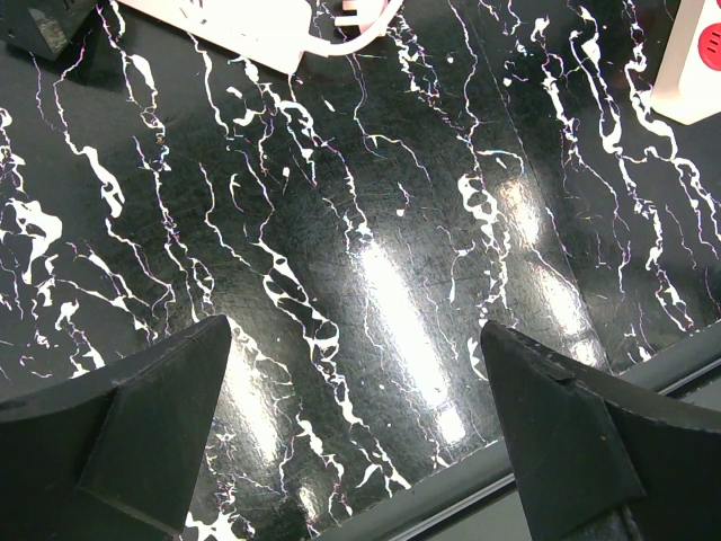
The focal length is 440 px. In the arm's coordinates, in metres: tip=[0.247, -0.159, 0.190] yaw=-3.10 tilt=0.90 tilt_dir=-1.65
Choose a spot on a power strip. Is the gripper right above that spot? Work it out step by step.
Power strip: pixel (687, 89)
Going straight down, the gripper lands at: (323, 306)
Error right in the image ~ 0.278 m
Error up in the image ~ 0.171 m
Image right, in the arm's axes = (cos(yaw), sin(yaw)) = (cos(-3.10), sin(-3.10)) = (-0.999, -0.042)
Image up, in the arm's axes = (-sin(yaw), cos(yaw)) = (0.042, -0.999)
Move = error right * image right + error up * image up = 0.278 * (-0.999, -0.042) + 0.171 * (0.042, -0.999) = (-0.271, -0.183) m
New position = tip + move = (0.247, -0.159) + (-0.271, -0.183) = (-0.024, -0.342) m
Distance to move = sqrt((-0.271)**2 + (-0.183)**2) = 0.327 m
Lined up (within 0.02 m)? 0.327 >= 0.02, so no
